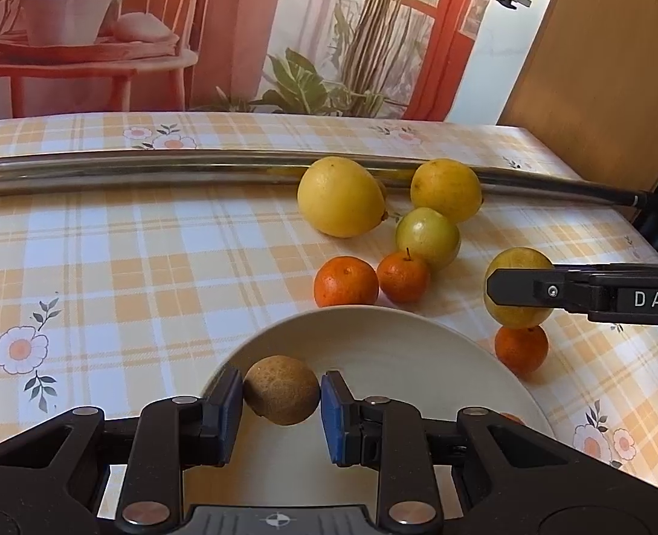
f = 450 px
Q: Please tell me the depth of the spot at <241, 52> as seen from the camera. Round it. Use a full sentence.
A: From the viewpoint of this photo, the spot at <241, 52> is 67cm away.
Q: Measure the spot at <277, 39> to the spot at <241, 52>, straight line. Round it. Use a full sentence.
A: The direct distance between the spot at <277, 39> and the spot at <241, 52> works out to 6cm.
Q: I'd like the distance from the camera to the spot at <135, 477>. Round it. Use a full sentence.
A: Measured from the camera, the spot at <135, 477> is 7cm away.
Q: quick q: the spot at <347, 404> farther from cam than the spot at <174, 392>? Write 1 for yes and 0 for no.
A: 0
Q: Could you work out the distance between the spot at <507, 451> and the spot at <135, 477>? Round it. Use a full sentence.
A: In the real scene, the spot at <507, 451> and the spot at <135, 477> are separated by 7cm, point to point.
Q: If I'm looking through this camera, how far away is the spot at <186, 233>? Round it. Use a full sentence.
A: Relative to the camera, the spot at <186, 233> sits at a depth of 29cm.
